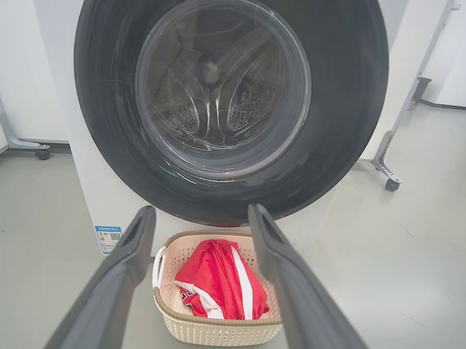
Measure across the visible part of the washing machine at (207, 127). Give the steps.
True size: about 55.4 cm
Edge pixels: (67, 127), (374, 127)
Apparent size = 374 - 67 = 307 px
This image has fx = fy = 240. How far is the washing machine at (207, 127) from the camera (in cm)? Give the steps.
Distance from the camera = focal length * true size / apparent size = 240 * 55.4 / 307 = 43.3 cm
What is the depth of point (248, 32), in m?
0.402
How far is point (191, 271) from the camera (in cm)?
50.5
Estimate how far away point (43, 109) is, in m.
1.010
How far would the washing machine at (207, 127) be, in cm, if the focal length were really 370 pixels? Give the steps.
Distance from the camera = focal length * true size / apparent size = 370 * 55.4 / 307 = 66.8 cm
